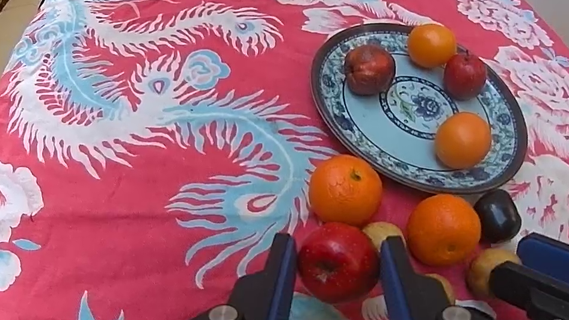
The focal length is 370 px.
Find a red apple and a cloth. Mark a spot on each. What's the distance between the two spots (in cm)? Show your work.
Red apple: pixel (338, 264), depth ~ 11.8 cm
Cloth: pixel (151, 137), depth ~ 18.5 cm
Difference in the image plane ~ 11.1 cm
Depth difference = 18.5 - 11.8 = 6.7 cm
Total distance = sqrt(difference in the image plane**2 + depth difference**2) = sqrt(11.1**2 + 6.7**2) = 13.0 cm
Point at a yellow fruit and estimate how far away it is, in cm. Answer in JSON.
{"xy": [478, 272], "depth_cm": 16.0}
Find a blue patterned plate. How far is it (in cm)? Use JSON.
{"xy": [388, 129], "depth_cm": 21.8}
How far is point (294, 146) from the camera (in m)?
0.201
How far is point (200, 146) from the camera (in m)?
0.189
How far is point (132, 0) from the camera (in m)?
0.257
